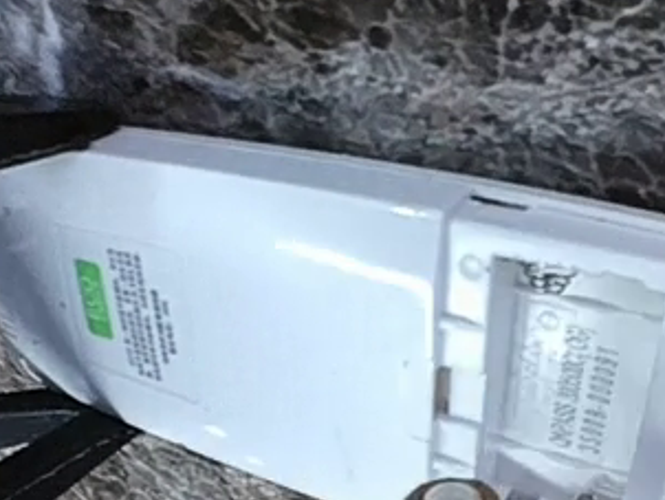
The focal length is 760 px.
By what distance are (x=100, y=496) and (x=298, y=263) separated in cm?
13.9

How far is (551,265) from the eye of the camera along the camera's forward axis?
0.290ft

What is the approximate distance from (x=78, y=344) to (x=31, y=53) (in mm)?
58

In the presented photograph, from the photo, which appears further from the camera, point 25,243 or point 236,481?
point 236,481

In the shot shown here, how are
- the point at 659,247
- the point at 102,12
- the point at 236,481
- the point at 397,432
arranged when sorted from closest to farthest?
the point at 659,247 → the point at 397,432 → the point at 102,12 → the point at 236,481

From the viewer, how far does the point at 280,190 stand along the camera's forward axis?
0.101 m

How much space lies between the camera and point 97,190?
0.119 metres

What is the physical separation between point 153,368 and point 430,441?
0.169 ft

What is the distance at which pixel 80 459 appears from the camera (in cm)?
13.4

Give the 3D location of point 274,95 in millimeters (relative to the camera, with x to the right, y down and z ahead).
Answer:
(-9, -24, 116)

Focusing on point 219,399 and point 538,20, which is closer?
point 538,20

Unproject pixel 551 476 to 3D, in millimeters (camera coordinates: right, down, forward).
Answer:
(32, 33, 105)

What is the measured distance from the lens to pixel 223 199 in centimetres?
10.6

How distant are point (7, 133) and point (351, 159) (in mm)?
53

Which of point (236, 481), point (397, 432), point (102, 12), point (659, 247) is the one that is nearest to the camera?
point (659, 247)

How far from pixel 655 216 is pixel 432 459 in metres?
0.047

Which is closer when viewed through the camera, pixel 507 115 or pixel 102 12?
pixel 507 115

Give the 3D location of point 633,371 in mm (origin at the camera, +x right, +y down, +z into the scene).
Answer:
(39, 16, 92)

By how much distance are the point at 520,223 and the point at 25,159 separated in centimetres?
7.6

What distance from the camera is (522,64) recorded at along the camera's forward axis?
0.094m

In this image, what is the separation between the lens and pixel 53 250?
0.130 metres

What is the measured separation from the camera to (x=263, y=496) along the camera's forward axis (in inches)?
6.42

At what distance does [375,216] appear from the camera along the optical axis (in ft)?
0.313
